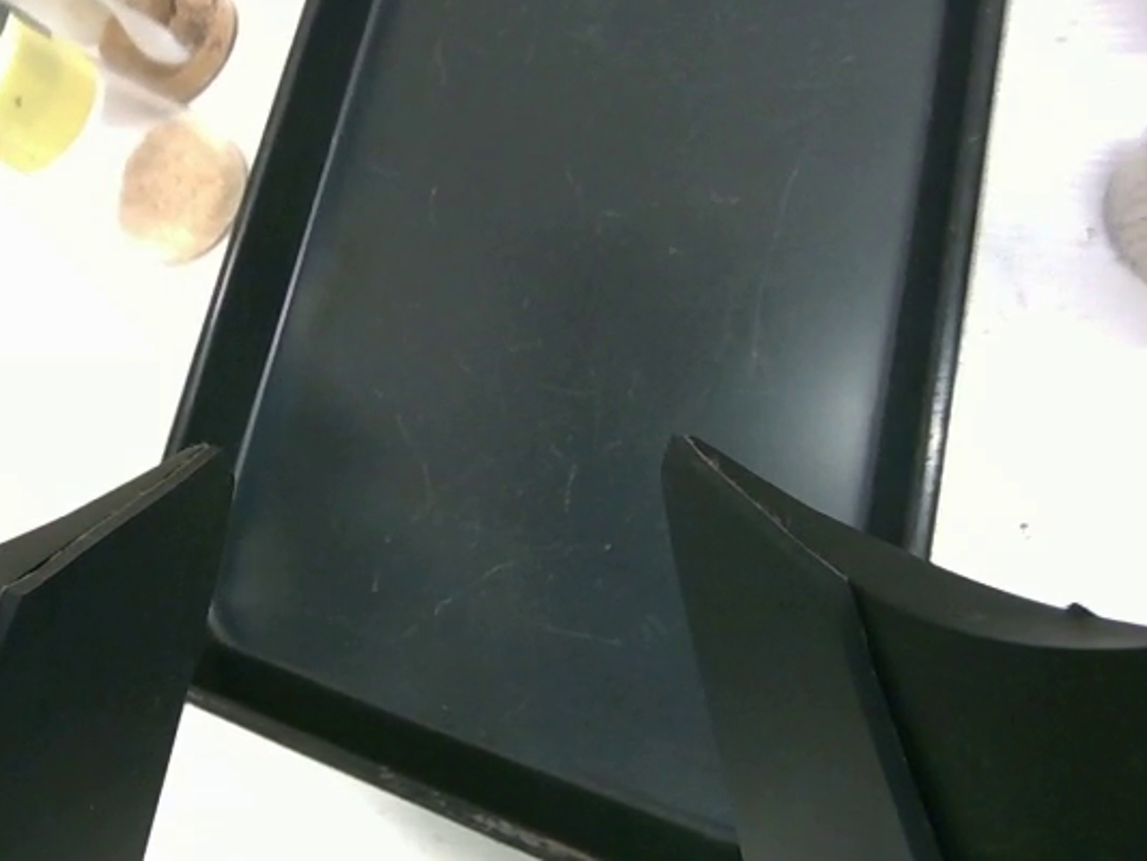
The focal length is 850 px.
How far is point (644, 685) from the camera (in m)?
0.236
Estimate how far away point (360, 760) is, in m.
0.242
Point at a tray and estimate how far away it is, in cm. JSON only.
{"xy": [620, 162], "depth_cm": 28.3}
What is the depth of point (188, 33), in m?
0.360
